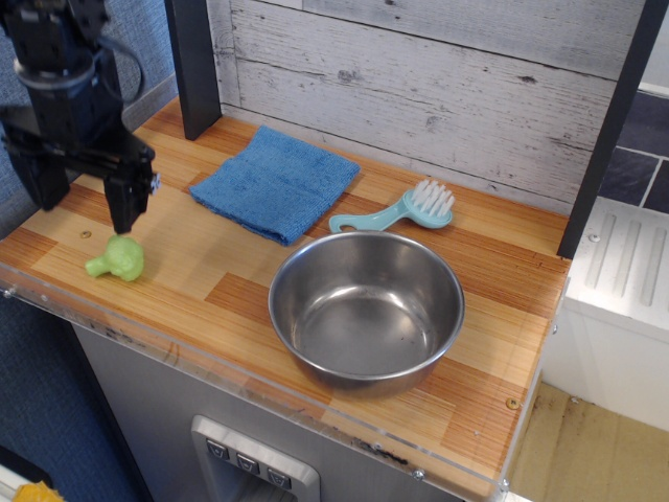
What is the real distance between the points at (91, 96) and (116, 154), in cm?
3.4
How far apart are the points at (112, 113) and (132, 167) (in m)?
0.039
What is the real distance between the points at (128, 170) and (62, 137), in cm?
4.0
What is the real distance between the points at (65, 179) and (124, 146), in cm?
8.3
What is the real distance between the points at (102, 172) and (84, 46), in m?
0.079
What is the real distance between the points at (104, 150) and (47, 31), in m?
0.073
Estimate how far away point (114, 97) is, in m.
0.383
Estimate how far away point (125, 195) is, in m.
0.379
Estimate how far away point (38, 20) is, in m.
0.312
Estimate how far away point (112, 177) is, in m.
0.374
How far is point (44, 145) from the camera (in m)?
0.392
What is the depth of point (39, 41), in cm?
32.0
